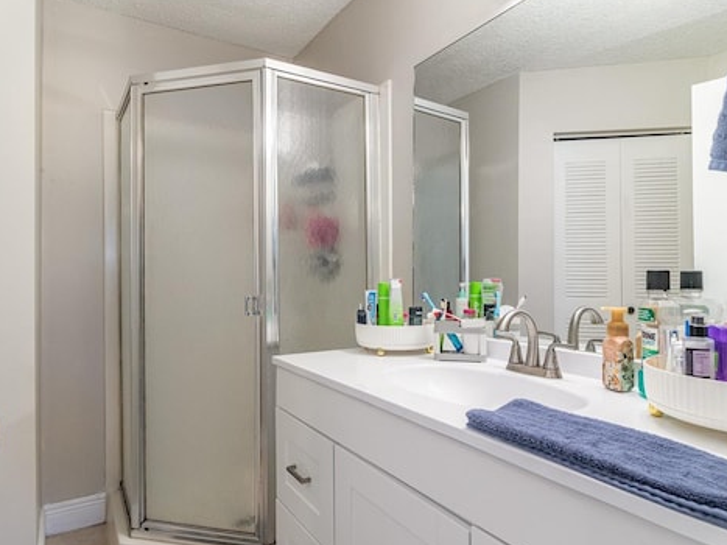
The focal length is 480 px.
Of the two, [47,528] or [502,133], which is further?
[47,528]

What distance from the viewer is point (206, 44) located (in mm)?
2418

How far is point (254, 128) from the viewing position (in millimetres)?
1709

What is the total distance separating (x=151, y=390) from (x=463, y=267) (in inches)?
49.9

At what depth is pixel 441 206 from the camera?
1.64 metres

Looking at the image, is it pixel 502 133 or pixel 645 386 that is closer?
pixel 645 386

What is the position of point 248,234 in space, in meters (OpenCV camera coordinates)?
(-0.42, -0.14, 1.71)

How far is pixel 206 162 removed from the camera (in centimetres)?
181

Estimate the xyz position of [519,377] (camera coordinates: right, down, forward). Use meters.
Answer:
(0.36, 0.25, 1.12)

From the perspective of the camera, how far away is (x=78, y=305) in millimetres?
2044

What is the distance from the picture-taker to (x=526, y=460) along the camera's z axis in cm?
63

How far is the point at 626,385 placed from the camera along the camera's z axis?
972 millimetres

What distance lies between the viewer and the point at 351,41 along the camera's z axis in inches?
83.3

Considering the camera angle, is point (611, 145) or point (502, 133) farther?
point (502, 133)

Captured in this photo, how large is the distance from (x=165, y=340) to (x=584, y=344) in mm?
1451

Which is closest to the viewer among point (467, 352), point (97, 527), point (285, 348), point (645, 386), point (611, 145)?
point (645, 386)

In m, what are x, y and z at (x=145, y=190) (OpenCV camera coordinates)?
(-0.84, -0.31, 1.81)

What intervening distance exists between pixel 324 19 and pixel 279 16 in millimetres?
207

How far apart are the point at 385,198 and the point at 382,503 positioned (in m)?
1.22

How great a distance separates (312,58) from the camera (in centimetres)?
245

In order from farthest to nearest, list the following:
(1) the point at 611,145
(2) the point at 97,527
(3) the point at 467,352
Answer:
(2) the point at 97,527 > (3) the point at 467,352 > (1) the point at 611,145

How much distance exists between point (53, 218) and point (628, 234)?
2.13 metres

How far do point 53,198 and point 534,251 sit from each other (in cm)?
193
